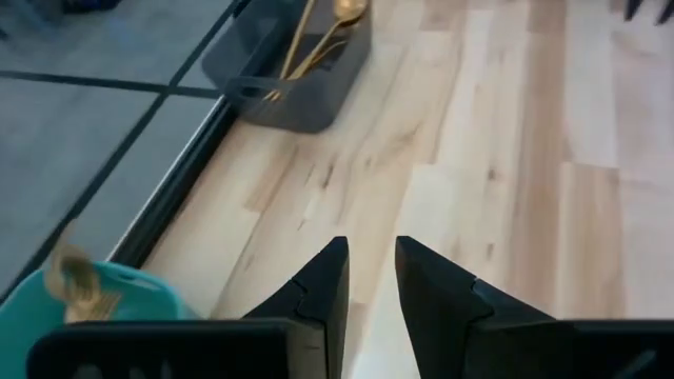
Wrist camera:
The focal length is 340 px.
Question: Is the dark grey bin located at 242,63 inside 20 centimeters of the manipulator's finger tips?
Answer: No

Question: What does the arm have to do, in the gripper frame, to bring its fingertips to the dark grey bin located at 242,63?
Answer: 13.2 centimeters left, 6.2 centimeters up, 35.3 centimeters forward

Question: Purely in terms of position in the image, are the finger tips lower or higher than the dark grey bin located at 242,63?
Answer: Lower

